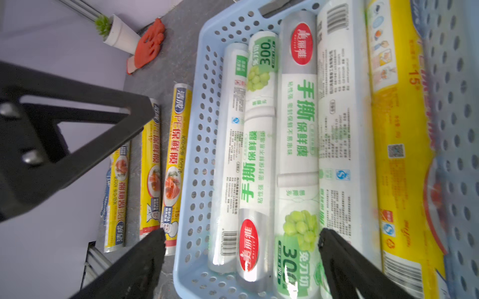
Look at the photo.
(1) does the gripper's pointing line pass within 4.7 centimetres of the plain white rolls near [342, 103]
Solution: no
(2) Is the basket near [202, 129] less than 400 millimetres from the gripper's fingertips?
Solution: yes
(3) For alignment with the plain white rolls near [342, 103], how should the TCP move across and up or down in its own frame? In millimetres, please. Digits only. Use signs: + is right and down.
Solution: 96, -50
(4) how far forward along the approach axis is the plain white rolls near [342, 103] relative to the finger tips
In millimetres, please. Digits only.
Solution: 98
